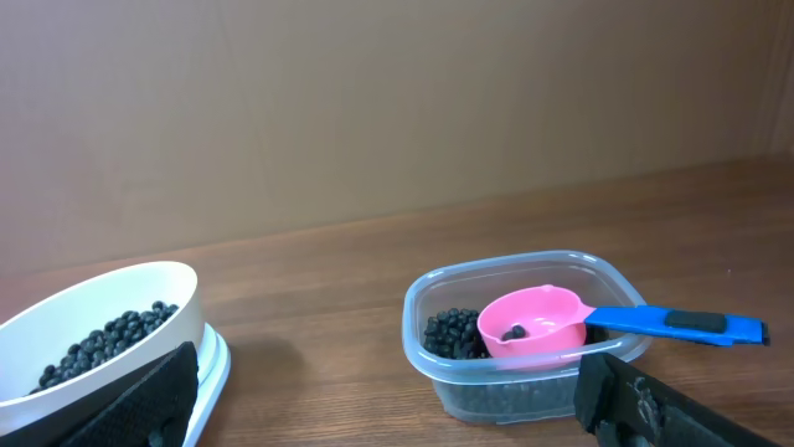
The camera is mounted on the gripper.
From the tips of the fingers, how far forward along the approach axis is the scoop located at (544, 309)? Answer in centimeters. Tell me briefly. 18 centimeters more.
From the tips of the fingers, how far forward along the approach axis is the bowl located at (56, 322)? Answer in centimeters. Tell me briefly. 21 centimeters more.
From the tips of the fingers, how far forward along the approach axis is the handle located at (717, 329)? Answer in centimeters. Tell me briefly. 9 centimeters more.
How far do I shift left or right to line up with the bowl located at (56, 322)? Answer in centimeters. Tell me briefly. Close to 30 centimeters left.
